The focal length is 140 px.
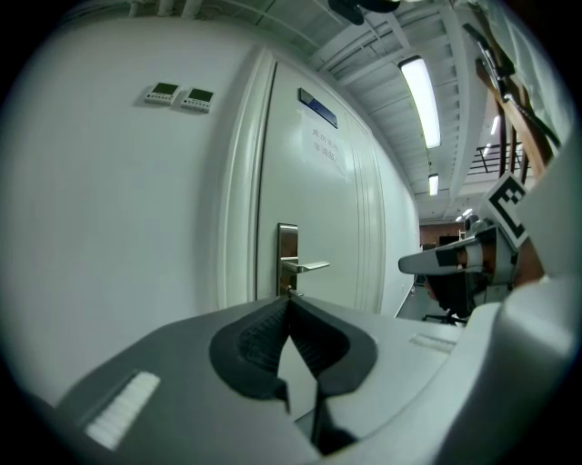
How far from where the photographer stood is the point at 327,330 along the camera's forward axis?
0.212 feet

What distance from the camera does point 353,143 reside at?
28.94 inches

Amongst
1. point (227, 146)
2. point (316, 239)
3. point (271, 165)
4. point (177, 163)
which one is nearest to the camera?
point (177, 163)

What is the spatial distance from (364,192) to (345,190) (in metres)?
0.231

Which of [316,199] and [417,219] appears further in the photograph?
[417,219]

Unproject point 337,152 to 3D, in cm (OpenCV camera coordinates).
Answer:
(23.4, -40.1, 60.8)

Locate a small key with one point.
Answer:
[289, 291]

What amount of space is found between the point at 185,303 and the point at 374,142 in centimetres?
155.4

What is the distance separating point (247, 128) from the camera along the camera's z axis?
32.5cm

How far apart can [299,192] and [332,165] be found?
26.3 centimetres

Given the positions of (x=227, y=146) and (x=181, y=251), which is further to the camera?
(x=227, y=146)

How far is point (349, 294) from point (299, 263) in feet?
1.255

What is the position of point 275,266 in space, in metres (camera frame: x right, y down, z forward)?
(-0.042, 0.097, 0.377)

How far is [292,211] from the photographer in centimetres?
42.0

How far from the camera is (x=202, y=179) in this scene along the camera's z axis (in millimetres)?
271

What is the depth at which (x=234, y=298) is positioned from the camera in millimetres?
290

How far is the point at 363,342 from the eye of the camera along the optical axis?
0.046 metres

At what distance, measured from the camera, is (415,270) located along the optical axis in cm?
12.7
